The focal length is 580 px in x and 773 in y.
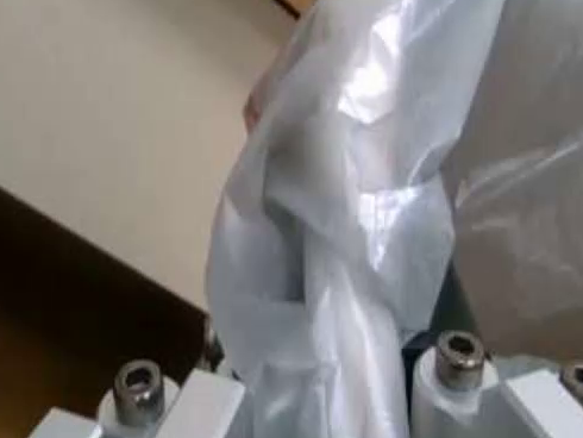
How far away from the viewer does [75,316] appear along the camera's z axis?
61.0cm

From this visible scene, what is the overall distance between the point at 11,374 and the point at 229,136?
1.055 feet

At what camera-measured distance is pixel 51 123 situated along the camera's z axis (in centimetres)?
29.0

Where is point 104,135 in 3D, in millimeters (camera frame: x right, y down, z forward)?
(-97, -33, 297)

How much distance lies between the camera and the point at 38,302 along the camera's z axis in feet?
1.924

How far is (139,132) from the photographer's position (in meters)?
0.301

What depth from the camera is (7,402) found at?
0.487 m

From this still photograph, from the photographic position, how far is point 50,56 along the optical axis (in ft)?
0.911

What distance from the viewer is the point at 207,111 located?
0.305m

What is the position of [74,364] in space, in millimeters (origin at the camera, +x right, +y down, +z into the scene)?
(-214, 108, 566)

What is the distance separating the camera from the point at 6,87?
0.279m

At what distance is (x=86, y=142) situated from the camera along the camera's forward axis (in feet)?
0.974

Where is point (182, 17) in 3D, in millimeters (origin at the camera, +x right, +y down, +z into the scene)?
(-54, -75, 284)
